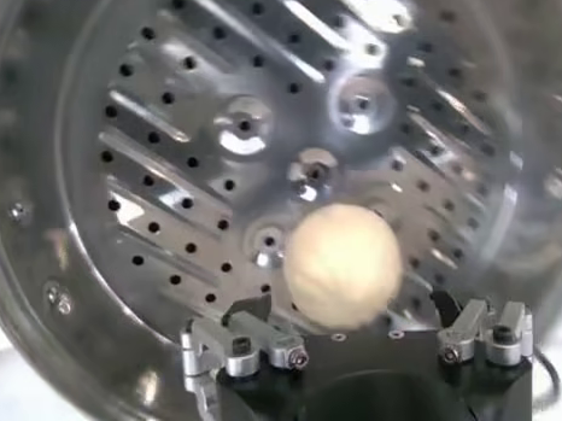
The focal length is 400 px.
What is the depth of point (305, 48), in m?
0.226
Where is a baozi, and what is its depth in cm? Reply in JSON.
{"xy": [341, 268], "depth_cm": 21.7}
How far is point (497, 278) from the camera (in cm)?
26.5
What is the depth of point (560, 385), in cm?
48.0
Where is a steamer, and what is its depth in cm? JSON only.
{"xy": [16, 159], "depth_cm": 17.2}
